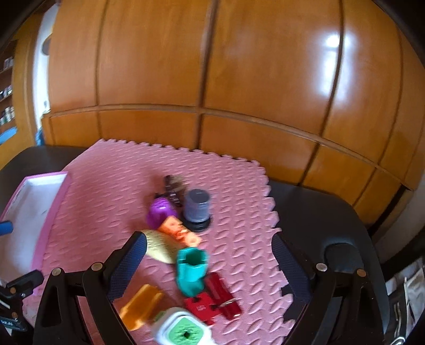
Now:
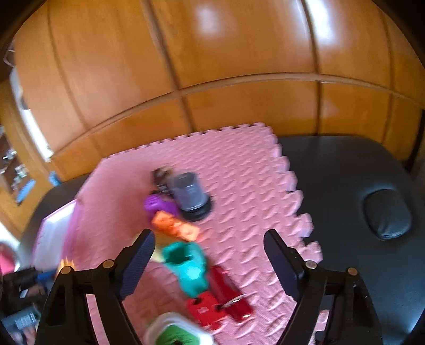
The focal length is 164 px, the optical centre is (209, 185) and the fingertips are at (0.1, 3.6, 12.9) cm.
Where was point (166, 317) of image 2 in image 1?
[176, 311]
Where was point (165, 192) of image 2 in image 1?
[174, 199]
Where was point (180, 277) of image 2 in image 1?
[179, 278]
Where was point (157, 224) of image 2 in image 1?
[168, 227]
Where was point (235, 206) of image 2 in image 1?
[229, 228]
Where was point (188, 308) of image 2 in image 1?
[186, 305]
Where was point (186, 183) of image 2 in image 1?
[201, 199]
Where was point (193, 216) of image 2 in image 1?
[194, 227]
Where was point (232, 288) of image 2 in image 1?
[226, 292]
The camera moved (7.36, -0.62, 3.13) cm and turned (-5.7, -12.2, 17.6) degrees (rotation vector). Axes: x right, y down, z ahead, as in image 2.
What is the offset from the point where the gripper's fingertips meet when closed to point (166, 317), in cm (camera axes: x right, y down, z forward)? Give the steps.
Same point in image 1: (176, 311)
Lens distortion: too large to triangulate
Depth by eye: about 11.0 cm
Right of the camera: about -4.0 cm
Down from the camera: about 12.3 cm
Offset = (right, down, depth) - fingertips = (-4.0, 12.3, 11.0) - (0.1, 3.6, 12.9) = (-4.1, 8.7, -1.9) cm
Would the fingertips close on that exact spot? no
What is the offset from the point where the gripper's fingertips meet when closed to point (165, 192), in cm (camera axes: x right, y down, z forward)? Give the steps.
Same point in image 1: (174, 199)
Lens distortion: small
Without the rotation = (174, 199) rotated by (5.7, 12.2, -17.6) degrees = (212, 187)
Shift in x = 212 - 165 = 47 px
Pixels from centre = 212 - 209 = 3 px
Depth = (focal length * move right - pixels from centre * move ahead) / shift = (164 * 7.36 - 3 * 3.13) / 47 = (1207.04 - 9.39) / 47 = 1197.65 / 47 = 25.5 cm
Right of the camera: about -7.0 cm
Down from the camera: about 1.1 cm
Offset = (right, down, depth) - fingertips = (-7.0, 1.1, 25.5) - (0.1, 3.6, 12.9) = (-7.1, -2.5, 12.6) cm
Would the fingertips close on that exact spot? no
